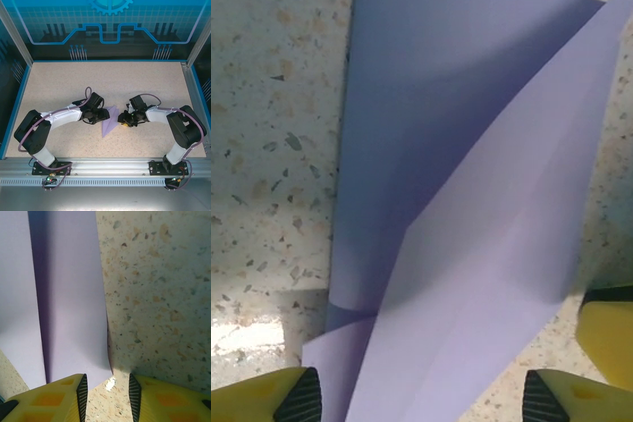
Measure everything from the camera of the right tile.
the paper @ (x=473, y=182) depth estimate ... 0.14 m
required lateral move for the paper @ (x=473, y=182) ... Right
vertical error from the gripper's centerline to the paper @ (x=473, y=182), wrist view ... Up: 0.02 m
